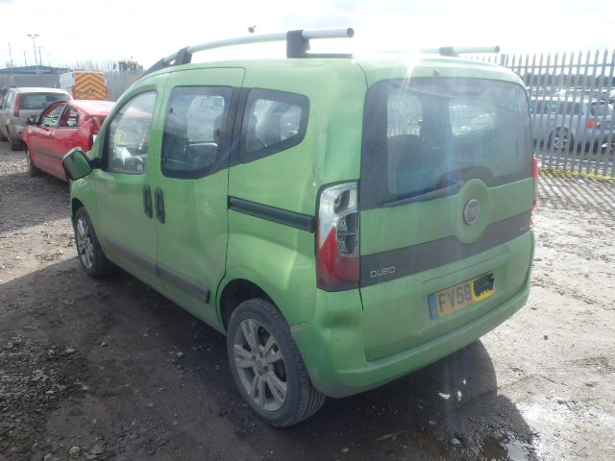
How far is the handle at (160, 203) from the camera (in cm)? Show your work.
Edges: (159, 187), (161, 223)
Actual span ≈ 19.8 cm
Span in pixels = √((161 − 159)² + (223 − 187)²) = 36 px
Focal length ≈ 500 px
Distance = focal length × actual span / span in pixels = 500 × 19.8 / 36 = 275.0 cm
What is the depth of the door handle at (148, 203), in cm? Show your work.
Edges: (146, 184), (148, 217)
Actual span ≈ 19.4 cm
Span in pixels = √((148 − 146)² + (217 − 184)²) = 33 px
Distance = focal length × actual span / span in pixels = 500 × 19.4 / 33 = 293.9 cm
